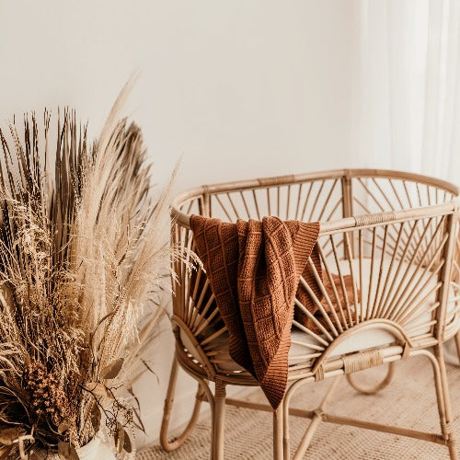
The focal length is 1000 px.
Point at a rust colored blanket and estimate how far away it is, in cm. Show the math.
Position in the image: (258, 287)
Edge pixels: (249, 221), (273, 407)
Apparent size = √((273 − 249)² + (407 − 221)²) = 188 px
Real size ≈ 40.0 cm
Depth = focal length × real size ÷ apparent size = 1000 × 40.0 ÷ 188 = 212.8 cm
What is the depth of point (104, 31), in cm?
245.5
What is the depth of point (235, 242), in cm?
214.9
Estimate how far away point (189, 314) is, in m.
2.346
